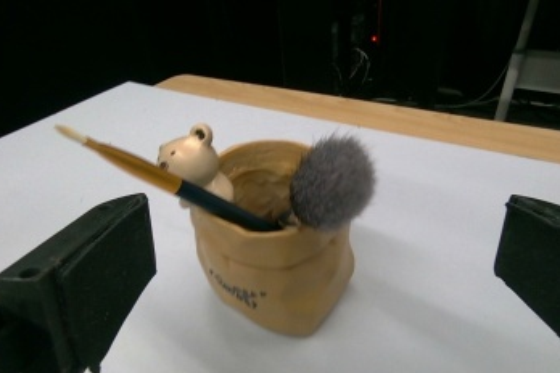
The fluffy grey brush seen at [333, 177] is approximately 1.9cm in width.
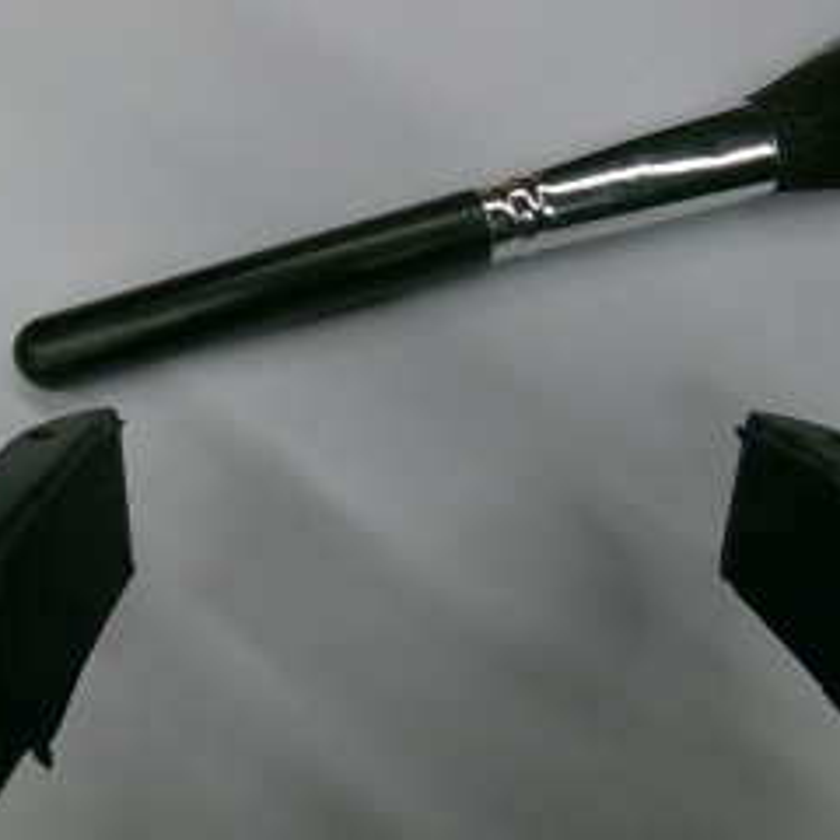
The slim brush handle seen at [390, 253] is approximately 1.1cm in width.
